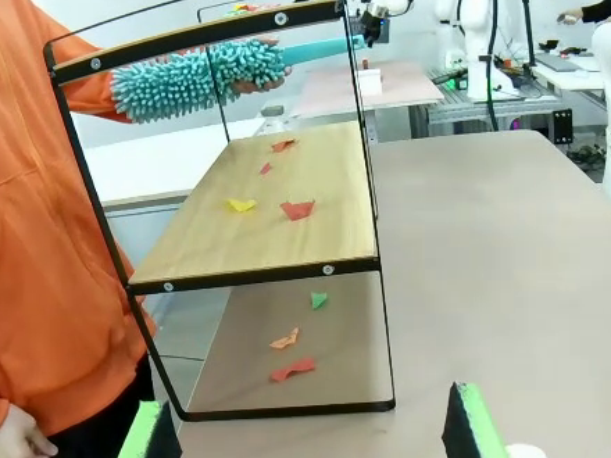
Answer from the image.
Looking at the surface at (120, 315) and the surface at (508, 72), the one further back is the surface at (508, 72).
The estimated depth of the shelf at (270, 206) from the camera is 0.48 metres.
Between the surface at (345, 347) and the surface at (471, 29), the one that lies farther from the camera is the surface at (471, 29).
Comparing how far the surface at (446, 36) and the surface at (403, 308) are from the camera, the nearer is the surface at (403, 308).
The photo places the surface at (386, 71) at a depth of 2.38 metres.
